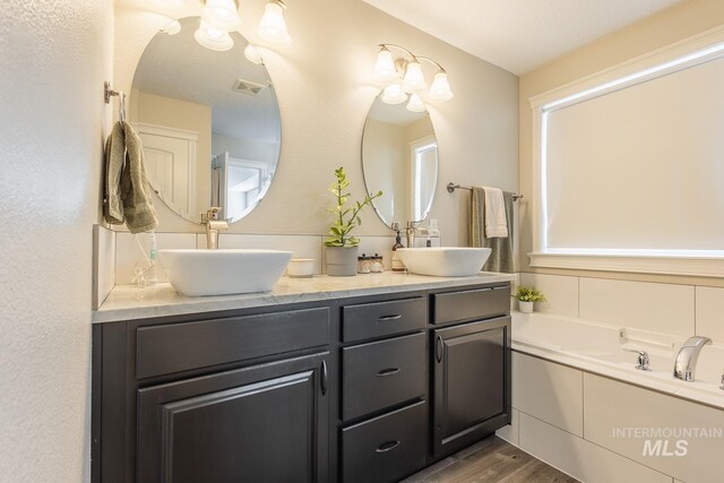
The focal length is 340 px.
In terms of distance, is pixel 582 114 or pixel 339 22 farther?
pixel 582 114

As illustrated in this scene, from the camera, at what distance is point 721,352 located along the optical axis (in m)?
1.81

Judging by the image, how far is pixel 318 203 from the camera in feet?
6.10

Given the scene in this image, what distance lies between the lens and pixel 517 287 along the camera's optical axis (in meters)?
2.82

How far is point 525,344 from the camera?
192 centimetres

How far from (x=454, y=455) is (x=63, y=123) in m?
2.03

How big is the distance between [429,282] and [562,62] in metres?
2.26

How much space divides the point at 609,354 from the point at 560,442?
84 centimetres

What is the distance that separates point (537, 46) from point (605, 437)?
2.50 meters

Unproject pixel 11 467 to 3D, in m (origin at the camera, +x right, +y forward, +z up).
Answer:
(-0.32, 0.31, -0.20)

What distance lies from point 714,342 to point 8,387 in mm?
2800

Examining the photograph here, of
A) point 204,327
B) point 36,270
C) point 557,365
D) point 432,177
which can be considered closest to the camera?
point 36,270

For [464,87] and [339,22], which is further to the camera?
[464,87]

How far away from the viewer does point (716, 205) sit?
1.94 metres

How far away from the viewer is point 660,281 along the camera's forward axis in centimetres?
212

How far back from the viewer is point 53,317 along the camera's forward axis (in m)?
0.47

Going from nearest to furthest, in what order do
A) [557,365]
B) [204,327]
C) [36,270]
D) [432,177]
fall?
[36,270], [204,327], [557,365], [432,177]

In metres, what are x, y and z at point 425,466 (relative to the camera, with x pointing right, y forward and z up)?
(0.29, 1.55, -1.03)

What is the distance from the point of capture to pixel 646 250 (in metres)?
2.21

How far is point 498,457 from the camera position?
69.8 inches

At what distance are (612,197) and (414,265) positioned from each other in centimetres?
162

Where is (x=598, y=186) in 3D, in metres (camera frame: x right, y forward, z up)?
(1.70, 2.44, 0.40)

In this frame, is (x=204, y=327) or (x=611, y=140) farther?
(x=611, y=140)
